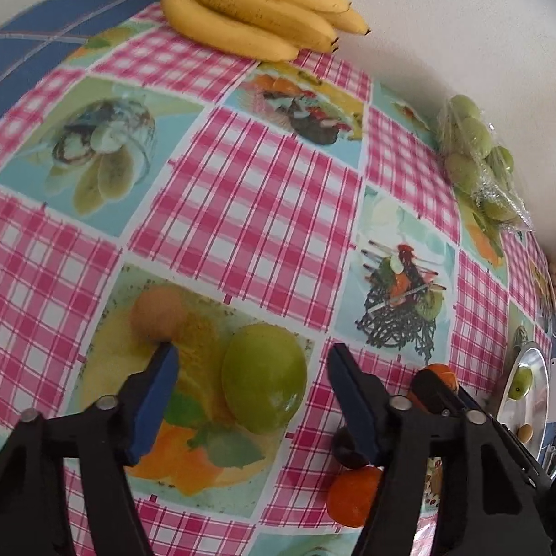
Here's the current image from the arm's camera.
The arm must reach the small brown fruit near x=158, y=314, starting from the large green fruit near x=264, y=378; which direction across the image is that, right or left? Left.
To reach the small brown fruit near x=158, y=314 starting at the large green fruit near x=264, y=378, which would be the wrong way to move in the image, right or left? Right.
